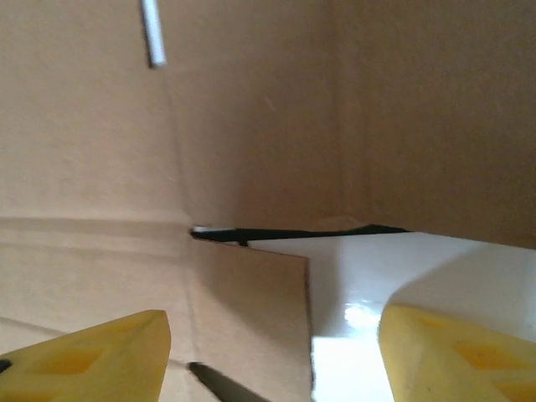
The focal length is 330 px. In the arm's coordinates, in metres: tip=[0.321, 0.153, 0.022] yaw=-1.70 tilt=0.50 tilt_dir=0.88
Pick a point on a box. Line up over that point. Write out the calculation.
Box: pixel (310, 115)
Spot straight below the gripper: (288, 309)
Gap right in the picture ≈ 0.007 m
Gap up in the picture ≈ 0.058 m
Picture right, in the arm's axes = (cos(yaw), sin(yaw)) = (cos(-1.70), sin(-1.70)) = (-0.129, -0.992)
Picture up, in the arm's axes = (-sin(yaw), cos(yaw)) = (0.992, -0.129)
Move = gap right · picture right + gap up · picture up = 0.007 · (-0.129, -0.992) + 0.058 · (0.992, -0.129) = (0.057, -0.014) m
Target = tip + move = (0.321, 0.153) + (0.057, -0.014) = (0.378, 0.139) m
Distance to move = √(0.057² + (-0.014)²) = 0.059 m
Lined up to begin with (within 0.02 m)? 0.059 ≥ 0.02, so no
